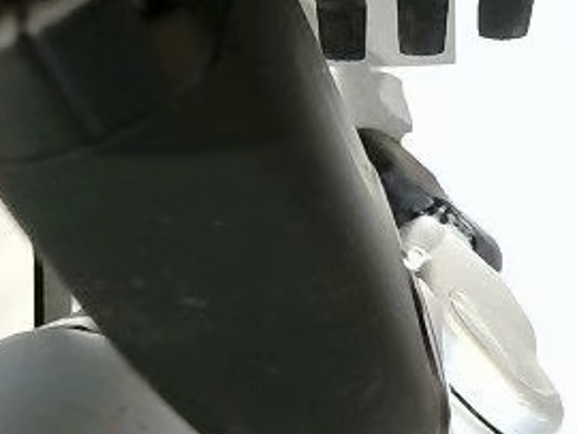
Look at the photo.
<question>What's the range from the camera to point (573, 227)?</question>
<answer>Depth: 23 inches.</answer>
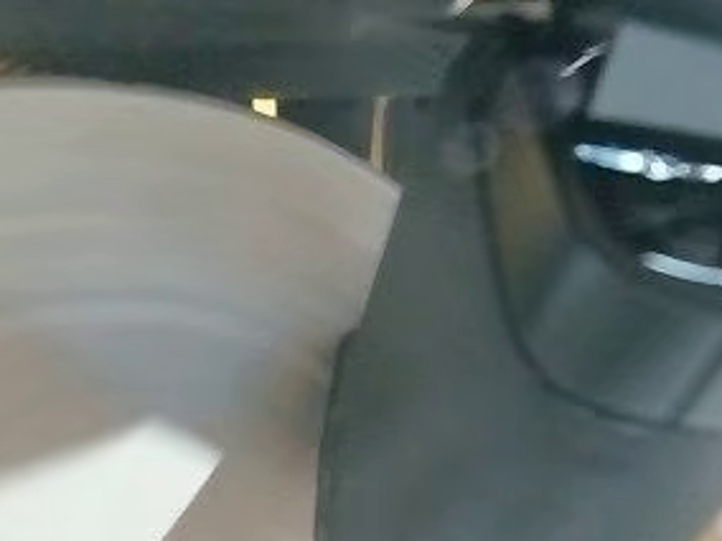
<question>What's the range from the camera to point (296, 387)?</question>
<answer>Depth: 4 inches.</answer>
